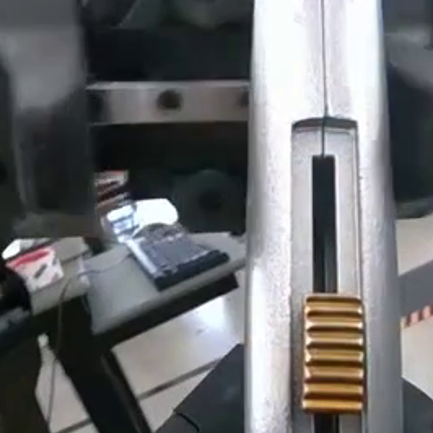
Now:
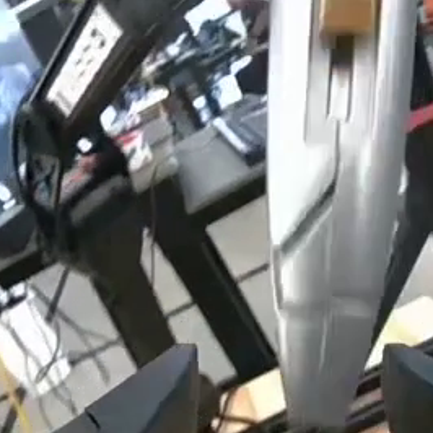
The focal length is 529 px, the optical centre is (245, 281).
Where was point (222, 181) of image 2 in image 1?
[131, 303]
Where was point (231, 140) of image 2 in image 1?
[144, 263]
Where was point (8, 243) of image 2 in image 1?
out of view
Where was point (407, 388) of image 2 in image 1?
on the gripper
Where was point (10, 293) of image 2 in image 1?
out of view
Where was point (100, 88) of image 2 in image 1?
moved
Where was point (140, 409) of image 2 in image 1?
on the gripper
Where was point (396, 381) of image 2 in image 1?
on the gripper
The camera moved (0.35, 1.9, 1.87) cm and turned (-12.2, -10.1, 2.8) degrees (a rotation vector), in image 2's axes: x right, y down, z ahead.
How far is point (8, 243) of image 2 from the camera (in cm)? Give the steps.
Match in image 1: out of view, so can't triangulate
Depth by eye: about 99.5 cm
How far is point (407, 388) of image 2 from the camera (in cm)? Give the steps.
Match in image 1: it moves with the camera, so can't triangulate
Depth by eye: about 9.2 cm
